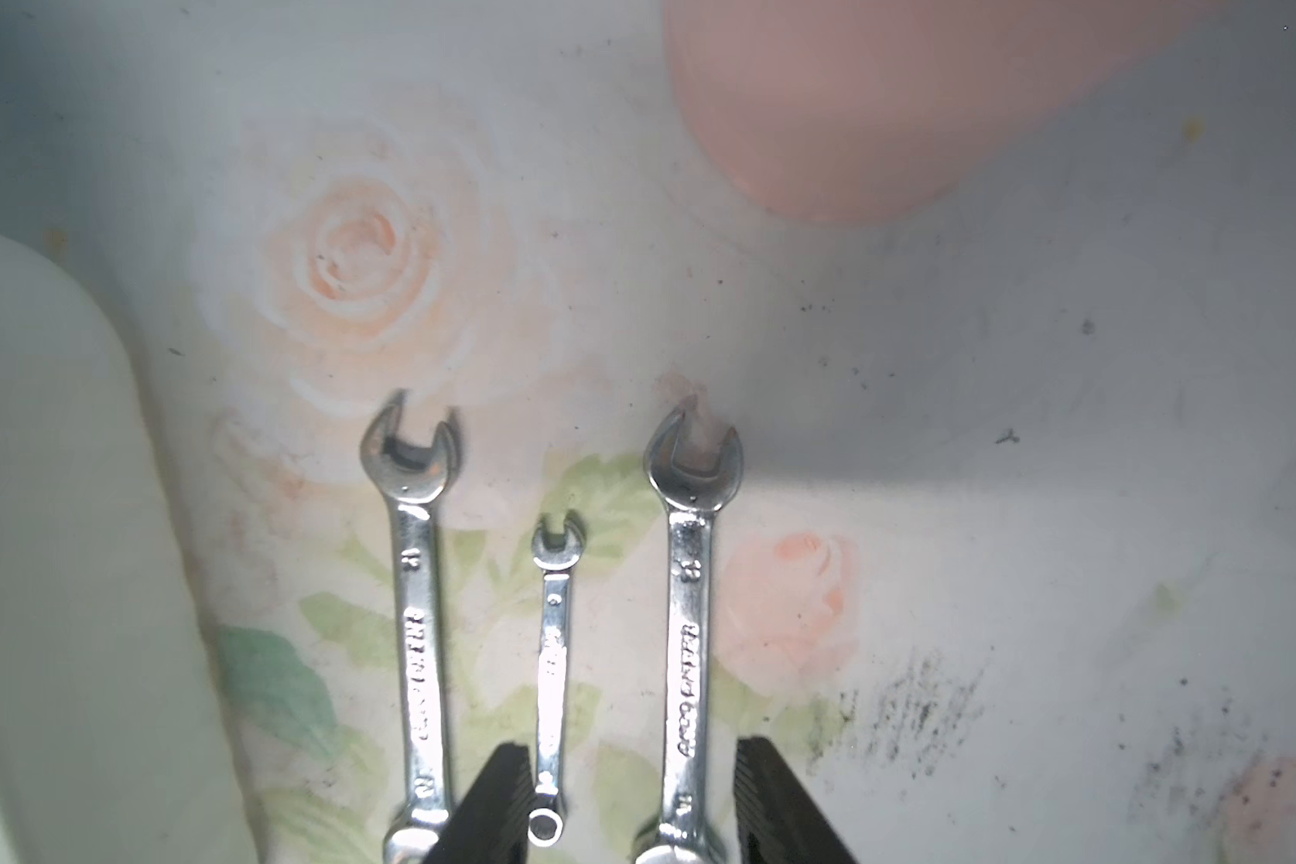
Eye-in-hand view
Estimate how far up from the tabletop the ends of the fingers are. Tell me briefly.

The tool tip's height over the tabletop is 6.2 cm.

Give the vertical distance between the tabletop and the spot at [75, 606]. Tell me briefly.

Relative to the tabletop, the height of the spot at [75, 606] is 4.1 cm.

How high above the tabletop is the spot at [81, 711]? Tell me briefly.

Measured up from the tabletop, the spot at [81, 711] is at 4.6 cm.

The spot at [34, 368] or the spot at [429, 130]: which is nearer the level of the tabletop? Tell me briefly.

Of the spot at [34, 368] and the spot at [429, 130], the spot at [429, 130] is lower.

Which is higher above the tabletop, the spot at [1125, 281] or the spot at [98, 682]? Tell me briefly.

Of the spot at [1125, 281] and the spot at [98, 682], the spot at [98, 682] is higher.

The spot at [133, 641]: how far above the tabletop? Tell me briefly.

The spot at [133, 641] is 2.9 cm above the tabletop.

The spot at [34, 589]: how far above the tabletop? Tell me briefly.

Relative to the tabletop, the height of the spot at [34, 589] is 4.8 cm.

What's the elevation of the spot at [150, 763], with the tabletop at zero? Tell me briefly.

Measured up from the tabletop, the spot at [150, 763] is at 3.3 cm.

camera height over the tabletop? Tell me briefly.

The lens's height over the tabletop is 14.6 cm.

